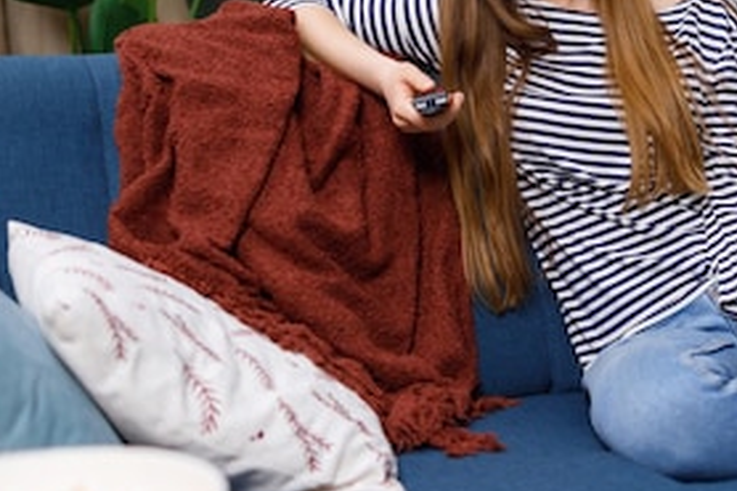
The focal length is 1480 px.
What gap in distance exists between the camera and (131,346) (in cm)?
131

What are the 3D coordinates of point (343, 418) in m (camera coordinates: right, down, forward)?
(-0.02, 0.17, 1.44)

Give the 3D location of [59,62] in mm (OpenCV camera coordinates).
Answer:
(-358, -214, 1772)

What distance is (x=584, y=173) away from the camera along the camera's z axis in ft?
5.76

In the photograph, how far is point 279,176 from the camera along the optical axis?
1657 mm

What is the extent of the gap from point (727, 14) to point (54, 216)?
0.85 m

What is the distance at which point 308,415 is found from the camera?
1410mm

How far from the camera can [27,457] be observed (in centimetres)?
72

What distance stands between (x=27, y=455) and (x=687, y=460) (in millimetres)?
861

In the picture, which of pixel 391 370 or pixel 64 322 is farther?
pixel 391 370

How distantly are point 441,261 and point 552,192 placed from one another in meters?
0.16

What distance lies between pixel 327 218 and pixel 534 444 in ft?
1.11

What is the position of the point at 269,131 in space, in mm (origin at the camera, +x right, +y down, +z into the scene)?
(-109, -126, 1655)

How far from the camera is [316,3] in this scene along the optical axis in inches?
71.3

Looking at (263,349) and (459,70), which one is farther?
(459,70)

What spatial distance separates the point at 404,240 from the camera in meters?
1.75

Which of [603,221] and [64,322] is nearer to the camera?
[64,322]

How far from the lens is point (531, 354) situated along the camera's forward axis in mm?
1821

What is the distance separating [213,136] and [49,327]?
40cm

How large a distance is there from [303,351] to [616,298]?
15.5 inches

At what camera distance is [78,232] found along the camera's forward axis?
169cm
